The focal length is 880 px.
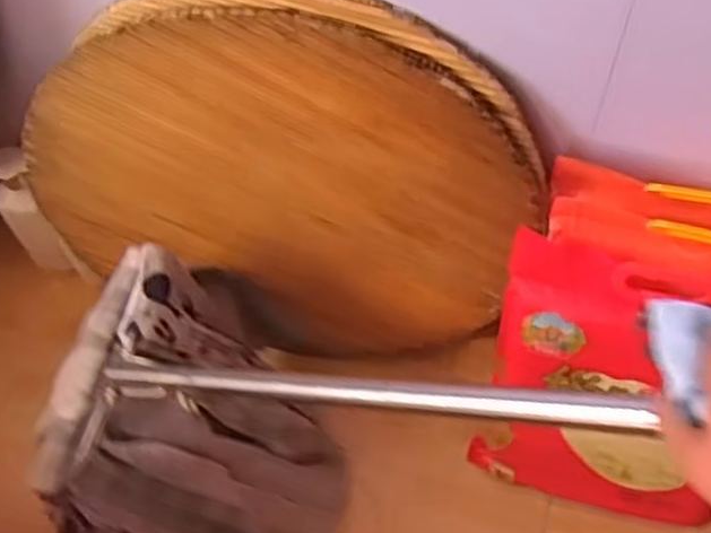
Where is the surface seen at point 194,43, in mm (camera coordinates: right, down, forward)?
(-160, -223, 877)

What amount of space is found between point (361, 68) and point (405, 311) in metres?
0.384

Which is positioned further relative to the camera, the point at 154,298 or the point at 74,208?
the point at 74,208

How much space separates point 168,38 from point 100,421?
1.319 ft

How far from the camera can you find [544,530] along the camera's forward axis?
117.4 cm

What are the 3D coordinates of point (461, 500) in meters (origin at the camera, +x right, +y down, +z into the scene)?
(0.142, 0.314, 1.181)

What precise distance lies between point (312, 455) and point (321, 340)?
164 millimetres

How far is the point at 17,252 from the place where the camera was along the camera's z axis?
1.337 meters

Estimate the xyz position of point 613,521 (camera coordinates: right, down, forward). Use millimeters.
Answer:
(347, 343, 1193)

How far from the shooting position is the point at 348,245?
1.054 metres

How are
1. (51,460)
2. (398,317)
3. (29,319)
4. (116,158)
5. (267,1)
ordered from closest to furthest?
1. (267,1)
2. (51,460)
3. (116,158)
4. (398,317)
5. (29,319)

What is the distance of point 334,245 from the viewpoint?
1.061 metres

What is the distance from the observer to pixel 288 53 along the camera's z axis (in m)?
0.856

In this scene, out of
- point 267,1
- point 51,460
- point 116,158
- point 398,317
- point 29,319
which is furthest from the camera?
point 29,319

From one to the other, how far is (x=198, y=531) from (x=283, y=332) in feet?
1.019

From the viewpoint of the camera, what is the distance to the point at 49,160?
3.491 ft

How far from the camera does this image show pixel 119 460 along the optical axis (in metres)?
0.958

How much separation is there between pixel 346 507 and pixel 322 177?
471 mm

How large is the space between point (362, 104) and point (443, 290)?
300 mm

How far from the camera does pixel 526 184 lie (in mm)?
923

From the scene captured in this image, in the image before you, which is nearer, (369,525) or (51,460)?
(51,460)

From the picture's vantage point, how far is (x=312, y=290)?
3.766 ft
